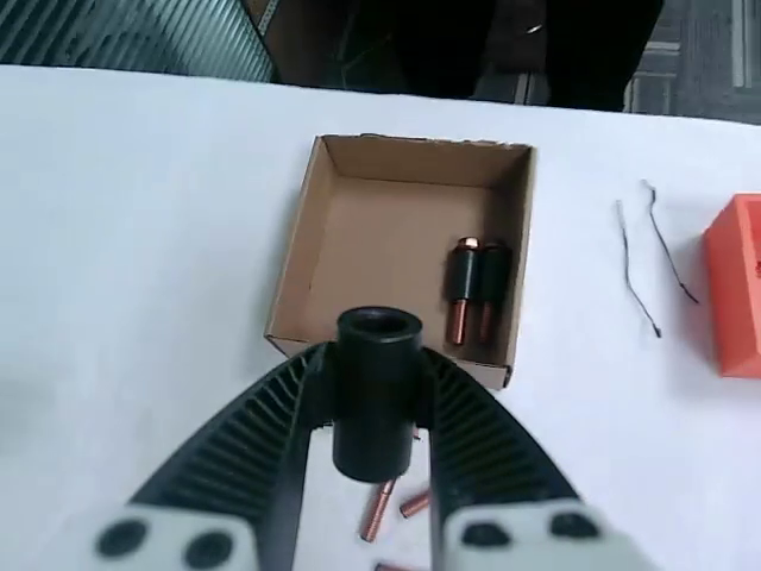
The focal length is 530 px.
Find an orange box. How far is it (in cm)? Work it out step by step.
Position in the image: (733, 237)
Endpoints: (732, 198), (732, 376)
Size in the image = 376 − 198 = 178 px
Real size ≈ 10.6 cm
Distance = focal length × real size ÷ size in the image = 530 × 10.6 ÷ 178 = 31.6 cm
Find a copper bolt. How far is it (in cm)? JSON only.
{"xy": [376, 508], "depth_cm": 32.1}
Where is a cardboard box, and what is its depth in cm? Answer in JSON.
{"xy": [389, 202], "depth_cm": 40.5}
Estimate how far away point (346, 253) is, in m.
0.395
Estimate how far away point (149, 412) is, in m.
0.372
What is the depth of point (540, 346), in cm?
35.0
